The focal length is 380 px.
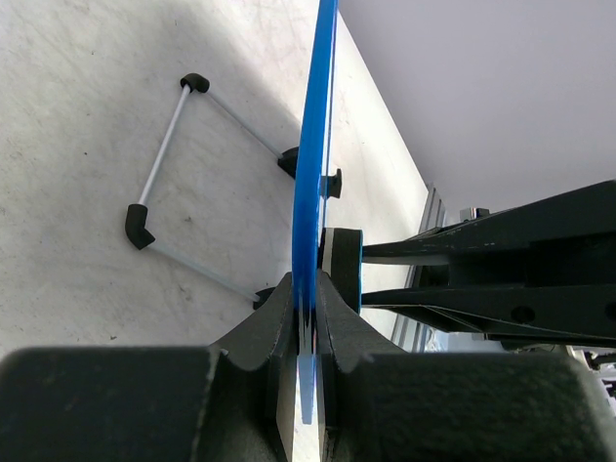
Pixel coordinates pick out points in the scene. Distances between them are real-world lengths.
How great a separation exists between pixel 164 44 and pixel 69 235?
17.5cm

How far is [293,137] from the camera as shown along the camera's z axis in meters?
0.396

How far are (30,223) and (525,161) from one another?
0.826 metres

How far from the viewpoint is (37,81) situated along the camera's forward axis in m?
0.198

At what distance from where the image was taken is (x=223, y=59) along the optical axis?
0.342 metres

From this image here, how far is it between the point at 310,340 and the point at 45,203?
146 millimetres

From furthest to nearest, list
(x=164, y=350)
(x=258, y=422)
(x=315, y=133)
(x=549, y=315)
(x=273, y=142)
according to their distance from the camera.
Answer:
(x=273, y=142)
(x=549, y=315)
(x=315, y=133)
(x=258, y=422)
(x=164, y=350)

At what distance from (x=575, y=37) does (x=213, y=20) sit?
630 millimetres

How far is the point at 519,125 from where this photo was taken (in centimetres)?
73.5

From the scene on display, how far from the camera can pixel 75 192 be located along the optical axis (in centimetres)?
19.4

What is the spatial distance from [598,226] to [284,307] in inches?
5.68

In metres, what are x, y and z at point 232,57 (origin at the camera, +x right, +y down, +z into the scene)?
(-0.069, -0.160, 0.354)

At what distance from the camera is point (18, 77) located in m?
0.191

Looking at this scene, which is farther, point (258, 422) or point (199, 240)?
point (199, 240)

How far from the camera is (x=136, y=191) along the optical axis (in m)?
0.223

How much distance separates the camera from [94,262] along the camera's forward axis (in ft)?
0.622

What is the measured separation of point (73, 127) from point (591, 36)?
78.5 centimetres

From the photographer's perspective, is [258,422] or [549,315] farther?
[549,315]

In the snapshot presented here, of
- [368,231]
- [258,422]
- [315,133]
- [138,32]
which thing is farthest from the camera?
[368,231]

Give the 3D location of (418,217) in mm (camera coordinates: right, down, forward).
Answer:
(194, -24, 674)

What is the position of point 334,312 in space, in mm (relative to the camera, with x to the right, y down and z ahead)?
(7, 21, 100)

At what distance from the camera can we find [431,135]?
2.621 feet

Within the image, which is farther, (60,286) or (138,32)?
(138,32)
